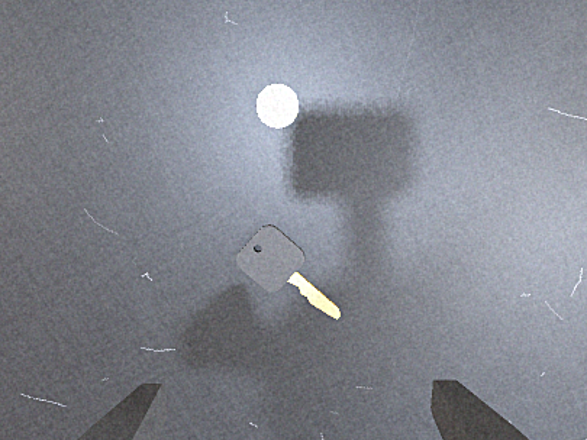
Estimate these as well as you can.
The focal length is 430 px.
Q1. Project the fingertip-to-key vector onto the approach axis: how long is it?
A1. 11.4 cm

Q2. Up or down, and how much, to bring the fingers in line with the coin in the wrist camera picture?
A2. up: 7.1 cm

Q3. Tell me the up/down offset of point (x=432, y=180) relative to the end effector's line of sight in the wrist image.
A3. up: 3.7 cm

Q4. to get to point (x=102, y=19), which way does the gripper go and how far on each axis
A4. left: 8.8 cm, then up: 10.9 cm, then forward: 12.4 cm

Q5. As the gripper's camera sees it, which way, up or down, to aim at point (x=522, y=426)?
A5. down

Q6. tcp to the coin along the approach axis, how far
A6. 11.8 cm

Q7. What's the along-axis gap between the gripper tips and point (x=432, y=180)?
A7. 11.7 cm

